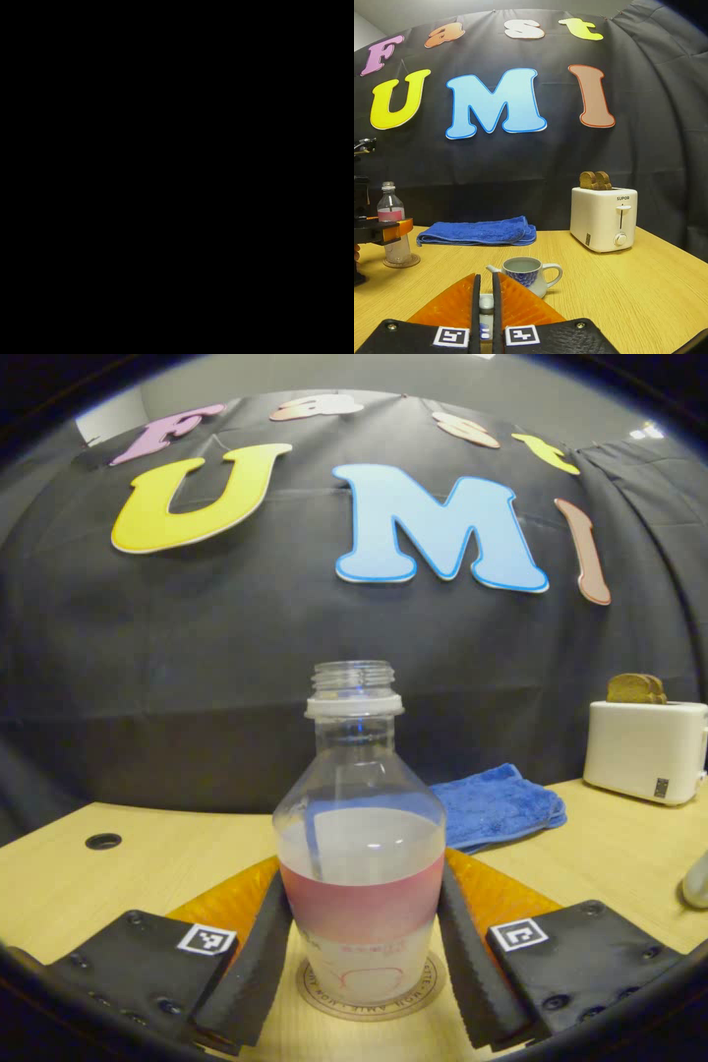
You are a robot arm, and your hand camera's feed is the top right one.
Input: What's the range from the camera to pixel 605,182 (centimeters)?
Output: 49.7
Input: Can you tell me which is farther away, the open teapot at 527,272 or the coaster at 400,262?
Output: coaster
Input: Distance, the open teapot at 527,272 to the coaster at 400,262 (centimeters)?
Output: 29.6
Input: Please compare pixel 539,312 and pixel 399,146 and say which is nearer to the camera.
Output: pixel 539,312
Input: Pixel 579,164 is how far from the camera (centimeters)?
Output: 65.8
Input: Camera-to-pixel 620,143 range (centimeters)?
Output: 66.7
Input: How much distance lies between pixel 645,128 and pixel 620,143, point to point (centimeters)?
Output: 14.2
